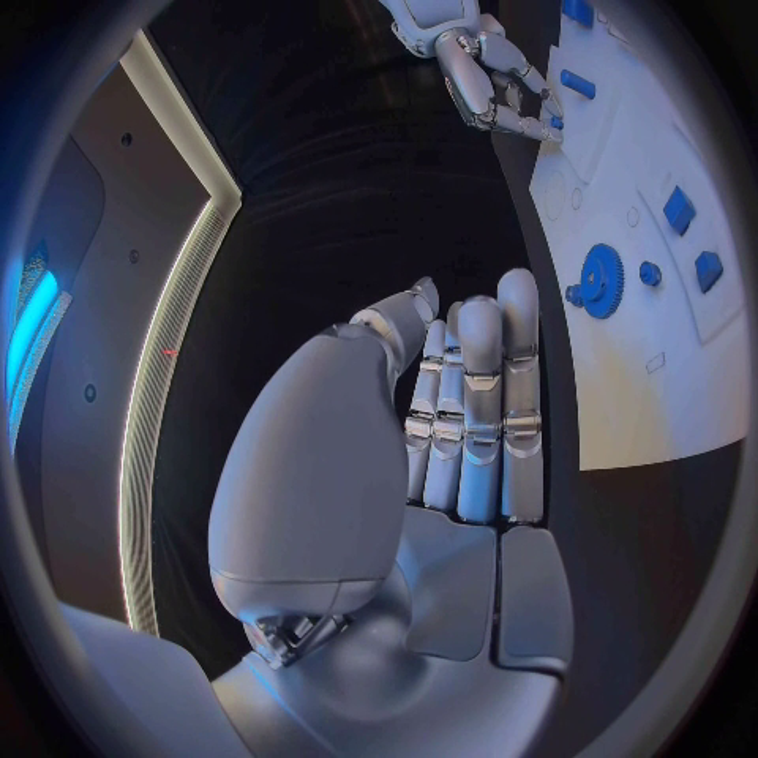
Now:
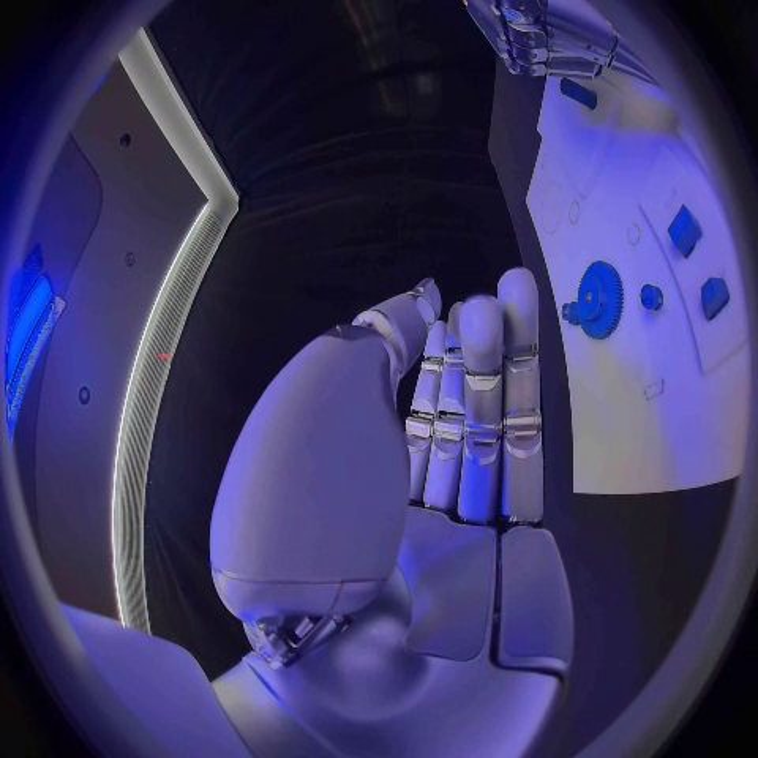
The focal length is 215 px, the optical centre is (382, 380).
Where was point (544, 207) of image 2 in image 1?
[546, 195]
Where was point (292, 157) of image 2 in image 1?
[295, 151]
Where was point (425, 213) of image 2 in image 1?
[429, 204]
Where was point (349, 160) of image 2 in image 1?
[352, 153]
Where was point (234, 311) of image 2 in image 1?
[239, 306]
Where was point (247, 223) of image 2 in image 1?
[250, 218]
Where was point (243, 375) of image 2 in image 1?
[250, 368]
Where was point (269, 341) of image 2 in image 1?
[275, 334]
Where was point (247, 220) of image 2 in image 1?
[250, 215]
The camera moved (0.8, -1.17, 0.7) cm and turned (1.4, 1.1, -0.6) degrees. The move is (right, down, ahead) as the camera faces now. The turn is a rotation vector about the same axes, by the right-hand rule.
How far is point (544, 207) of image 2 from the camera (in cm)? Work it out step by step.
Same point in image 1: (546, 195)
Lens distortion: too large to triangulate
Estimated depth ≈ 22.8 cm
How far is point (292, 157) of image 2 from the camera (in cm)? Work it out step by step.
Same point in image 1: (295, 151)
Lens distortion: too large to triangulate
Estimated depth ≈ 103.9 cm
